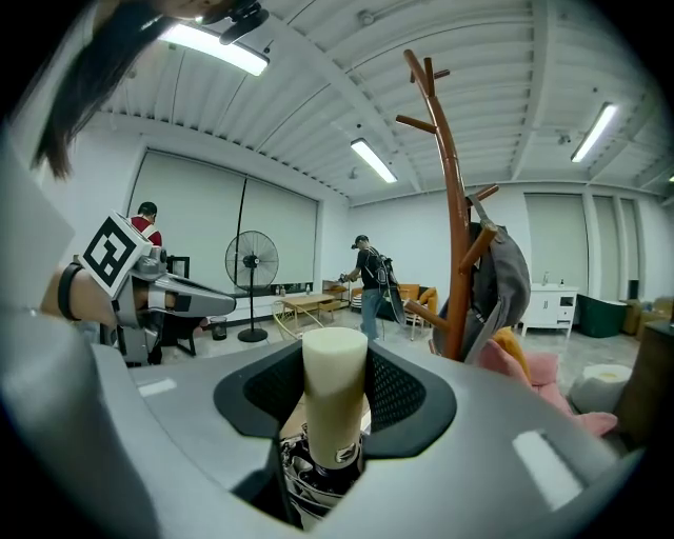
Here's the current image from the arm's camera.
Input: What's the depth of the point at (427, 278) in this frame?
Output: about 9.5 ft
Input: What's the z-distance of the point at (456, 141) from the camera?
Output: about 5.2 ft
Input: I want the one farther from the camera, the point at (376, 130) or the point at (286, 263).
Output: the point at (286, 263)
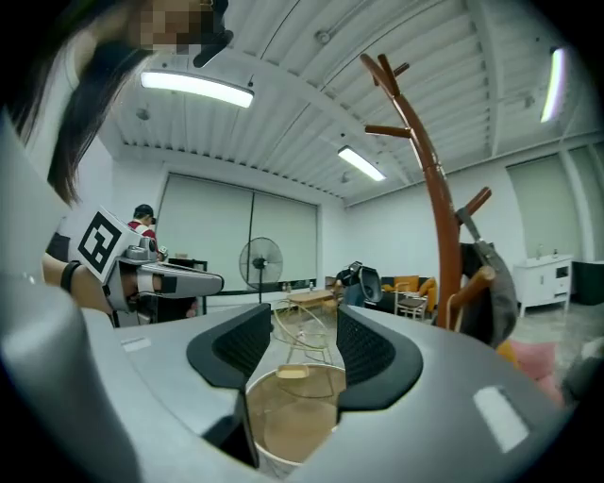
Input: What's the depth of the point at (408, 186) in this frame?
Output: about 8.7 ft
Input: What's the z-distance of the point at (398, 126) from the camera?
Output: about 4.8 ft
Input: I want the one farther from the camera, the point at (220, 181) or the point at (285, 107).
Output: the point at (220, 181)
